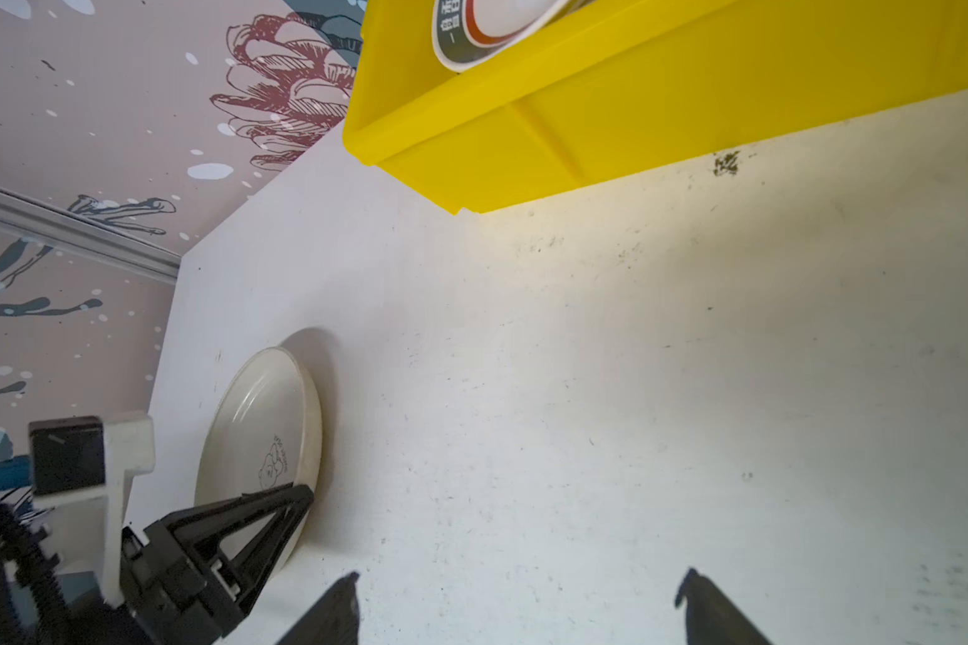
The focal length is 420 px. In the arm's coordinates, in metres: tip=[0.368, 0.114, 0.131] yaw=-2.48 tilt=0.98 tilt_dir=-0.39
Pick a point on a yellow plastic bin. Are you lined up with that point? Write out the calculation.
Yellow plastic bin: at (668, 74)
Going straight down, the gripper lands at: (677, 556)
Offset right in the image ~ 0.040 m, ignoring height (the point only appears left of the landing spot because of the viewpoint)
Offset up in the image ~ 0.167 m
Image right, in the arm's axes = (cos(yaw), sin(yaw)) = (cos(-2.48), sin(-2.48)) = (-0.789, -0.614)
Image up, in the arm's axes = (-sin(yaw), cos(yaw)) = (0.614, -0.789)
Move = offset right * image right + offset up * image up = 0.040 * (-0.789, -0.614) + 0.167 * (0.614, -0.789) = (0.071, -0.156) m
New position = tip + move = (0.368, 0.114) + (0.071, -0.156) = (0.439, -0.042) m
Length of the move = sqrt(0.071**2 + (-0.156)**2) = 0.171 m
Lined up (within 0.02 m)? 0.171 >= 0.02, so no
